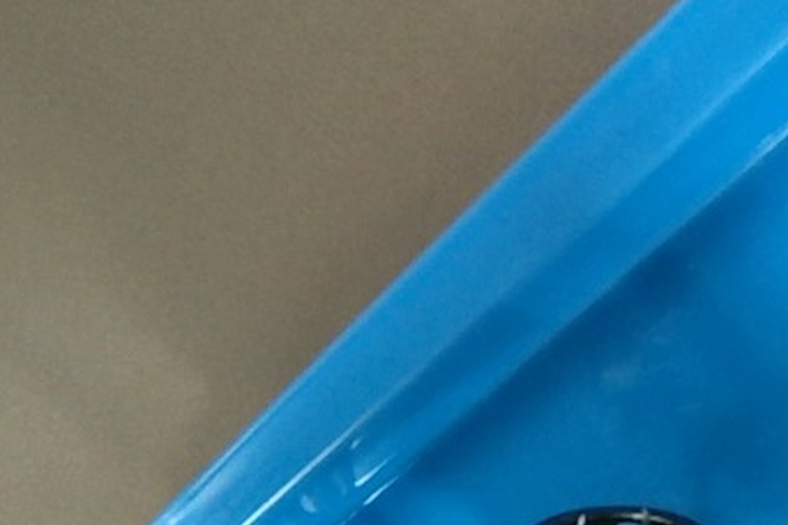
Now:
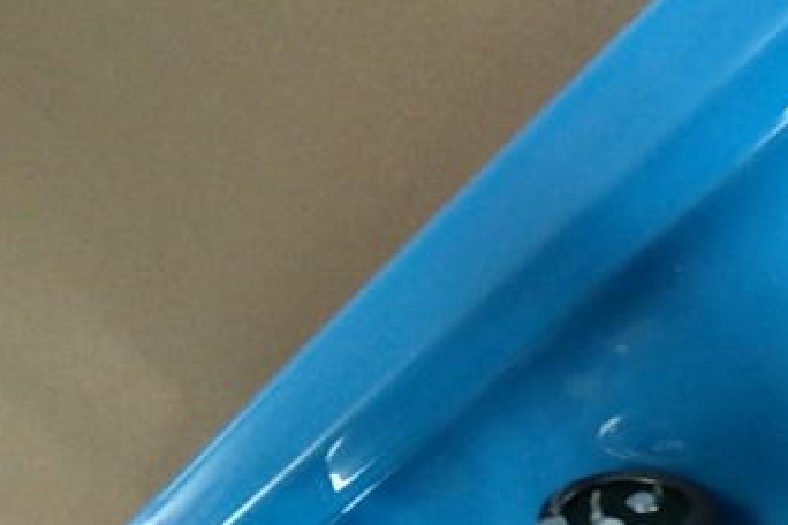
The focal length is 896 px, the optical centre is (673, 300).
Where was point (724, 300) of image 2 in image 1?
[735, 297]
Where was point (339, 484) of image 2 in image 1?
[361, 477]
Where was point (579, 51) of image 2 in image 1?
[594, 58]
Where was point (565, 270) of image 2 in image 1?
[581, 269]
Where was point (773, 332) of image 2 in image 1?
[782, 328]
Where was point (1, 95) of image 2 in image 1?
[33, 100]
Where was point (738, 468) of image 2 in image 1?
[748, 460]
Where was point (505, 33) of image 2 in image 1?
[523, 40]
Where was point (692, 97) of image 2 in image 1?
[706, 104]
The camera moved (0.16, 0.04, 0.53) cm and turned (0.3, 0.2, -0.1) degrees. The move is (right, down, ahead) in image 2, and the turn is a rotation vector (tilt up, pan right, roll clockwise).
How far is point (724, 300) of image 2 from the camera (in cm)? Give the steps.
In image 1: (735, 297)
Lens distortion: small
Without the rotation = (735, 297) rotated by (-0.3, -0.2, 0.1) degrees = (732, 302)
Parallax in x = 732 - 724 = 8 px, too small to triangulate
Estimated depth ≈ 14.9 cm
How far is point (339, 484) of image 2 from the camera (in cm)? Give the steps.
In image 1: (361, 477)
Lens distortion: small
Without the rotation = (361, 477) rotated by (-0.3, -0.2, 0.1) degrees = (357, 482)
Parallax in x = 357 - 339 = 18 px
Pixels from centre = 357 - 673 = -316 px
Depth = (focal length · move right - pixels from centre · move ahead) / parallax = (896 · 0.16 - (-316) · 0.53) / 18 = (143.36 - (-167.48)) / 18 = 310.84 / 18 = 17.3 cm
